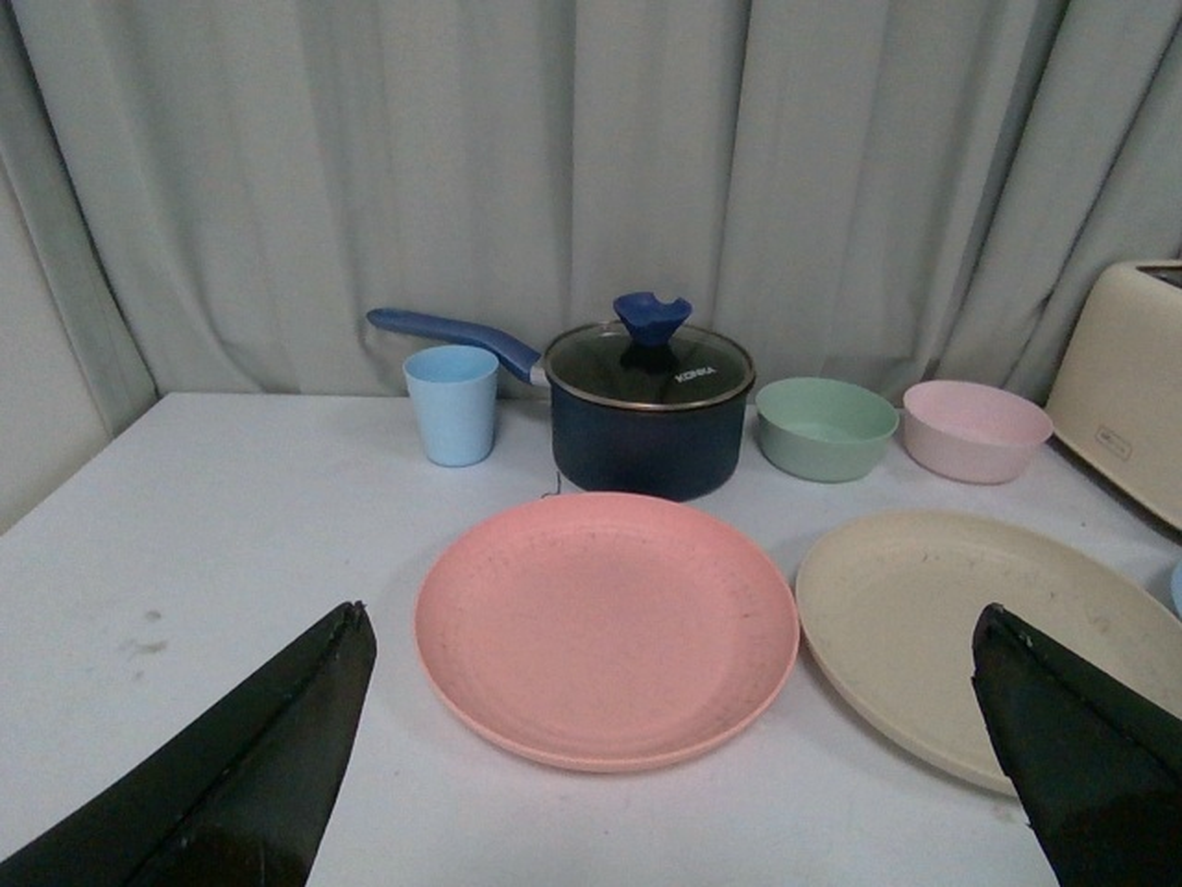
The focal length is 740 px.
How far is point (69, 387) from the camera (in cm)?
60.6
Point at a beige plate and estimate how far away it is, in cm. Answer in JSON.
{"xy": [924, 629], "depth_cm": 45.5}
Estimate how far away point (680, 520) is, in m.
0.53
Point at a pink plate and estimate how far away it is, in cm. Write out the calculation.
Position in the image: (606, 625)
Opposite edges: (414, 632), (798, 632)
Size in the image = 798 - 414 = 384 px
Physical size ≈ 22.0 cm
Distance = focal length · physical size / size in the image = 740 · 22.0 / 384 = 42.4 cm
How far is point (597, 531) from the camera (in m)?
0.53
